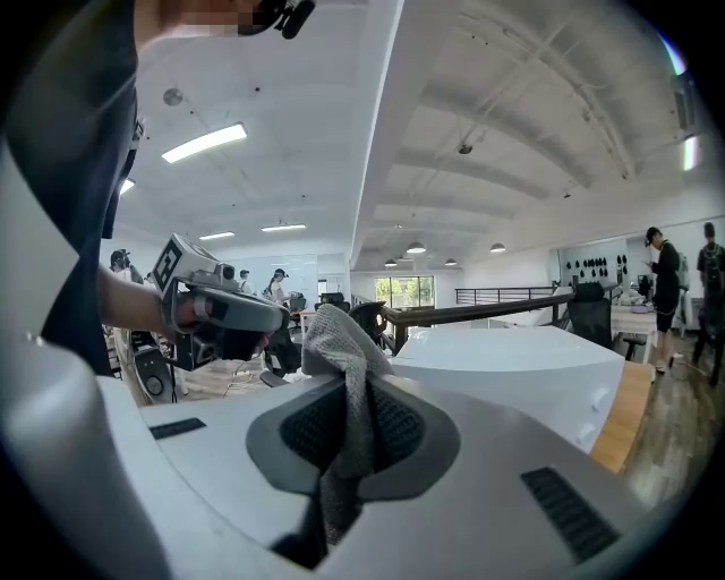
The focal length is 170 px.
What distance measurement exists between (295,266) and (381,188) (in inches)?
162.28

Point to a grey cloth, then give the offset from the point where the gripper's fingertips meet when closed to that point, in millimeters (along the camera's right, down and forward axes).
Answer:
[357, 399], offset (5, 12, -15)

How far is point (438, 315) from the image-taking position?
35.89 inches

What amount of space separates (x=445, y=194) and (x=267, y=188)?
448.7cm

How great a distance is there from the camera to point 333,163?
9.760 feet

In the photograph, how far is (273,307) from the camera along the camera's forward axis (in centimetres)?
16.1

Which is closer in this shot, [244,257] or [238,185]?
[238,185]

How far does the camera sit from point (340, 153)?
2.712m

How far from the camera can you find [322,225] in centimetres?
492.7

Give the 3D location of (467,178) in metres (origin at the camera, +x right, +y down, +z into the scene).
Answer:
(2.438, -2.548, 3.187)

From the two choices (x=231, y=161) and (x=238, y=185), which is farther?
(x=238, y=185)

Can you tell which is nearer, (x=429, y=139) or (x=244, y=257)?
(x=429, y=139)

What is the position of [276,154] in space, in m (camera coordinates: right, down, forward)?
(-1.557, -2.484, 2.509)

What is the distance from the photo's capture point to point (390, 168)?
4.222 ft

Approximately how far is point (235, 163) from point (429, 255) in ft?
21.169

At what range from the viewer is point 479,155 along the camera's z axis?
2456 millimetres

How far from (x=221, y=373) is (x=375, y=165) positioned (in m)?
3.275

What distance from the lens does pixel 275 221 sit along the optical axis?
15.223 ft
